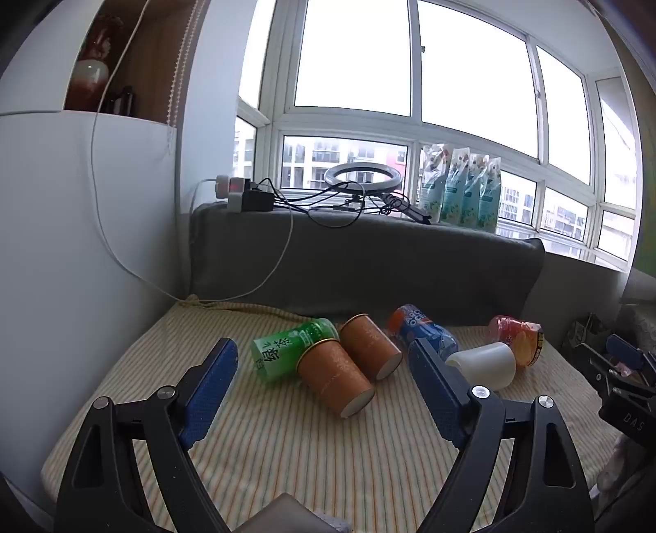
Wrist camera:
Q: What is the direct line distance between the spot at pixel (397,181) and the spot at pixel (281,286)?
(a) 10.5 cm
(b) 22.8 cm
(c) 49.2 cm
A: c
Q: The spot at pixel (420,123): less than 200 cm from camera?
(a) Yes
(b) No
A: a
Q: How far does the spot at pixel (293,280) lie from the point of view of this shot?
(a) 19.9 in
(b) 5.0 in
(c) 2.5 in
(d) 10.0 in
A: a
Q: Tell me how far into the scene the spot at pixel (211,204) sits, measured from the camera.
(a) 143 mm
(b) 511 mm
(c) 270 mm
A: b
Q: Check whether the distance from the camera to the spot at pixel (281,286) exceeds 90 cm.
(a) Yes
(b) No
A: b
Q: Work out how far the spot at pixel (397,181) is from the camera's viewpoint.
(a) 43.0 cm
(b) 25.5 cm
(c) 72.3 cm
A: c
